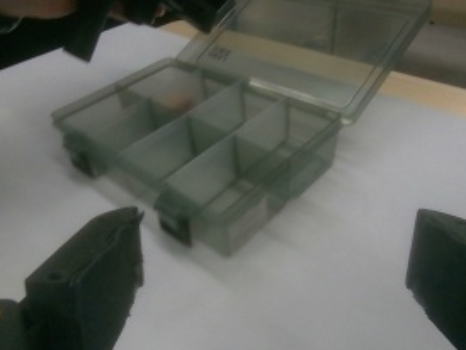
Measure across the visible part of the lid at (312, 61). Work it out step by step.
True span ~ 19.0 cm
Edge pixels: (184, 61), (395, 61)
Apparent span = 395 - 184 = 211 px
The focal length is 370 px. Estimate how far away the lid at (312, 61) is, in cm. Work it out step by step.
Depth = focal length * true span / apparent span = 370 * 19.0 / 211 = 33.3 cm
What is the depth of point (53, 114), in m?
0.30
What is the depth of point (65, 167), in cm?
31.4
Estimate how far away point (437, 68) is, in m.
1.86
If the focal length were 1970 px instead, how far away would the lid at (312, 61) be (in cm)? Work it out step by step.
Depth = focal length * true span / apparent span = 1970 * 19.0 / 211 = 177.4 cm
